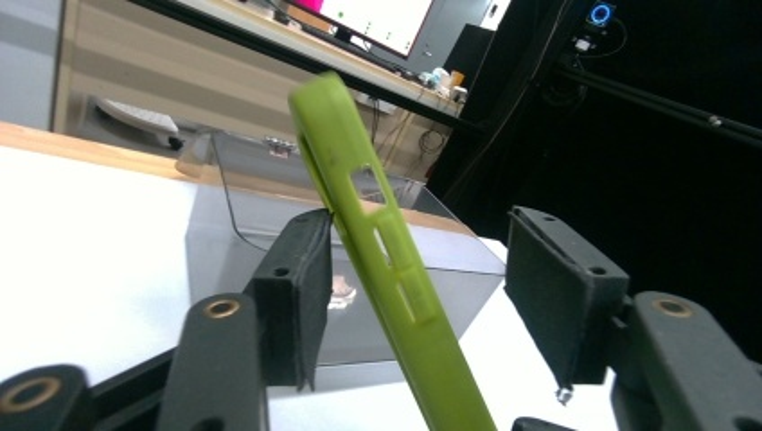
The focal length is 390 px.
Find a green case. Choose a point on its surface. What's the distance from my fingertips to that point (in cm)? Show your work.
Where the fingertips would meet: at (417, 237), depth ≈ 11.2 cm
Green case: at (335, 142), depth ≈ 9.0 cm
Forward = object depth - fingertip depth = 9.0 - 11.2 = -2.2 cm
Right of the fingertips ≈ -2.1 cm
Down from the fingertips ≈ -2.3 cm
Distance = sqrt(forward^2 + right^2 + down^2) = sqrt((-2.2)^2 + (-2.1)^2 + (-2.3)^2) = 3.8 cm
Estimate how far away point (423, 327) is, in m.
0.087
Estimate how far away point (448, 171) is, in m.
1.646
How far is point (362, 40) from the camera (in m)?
1.809
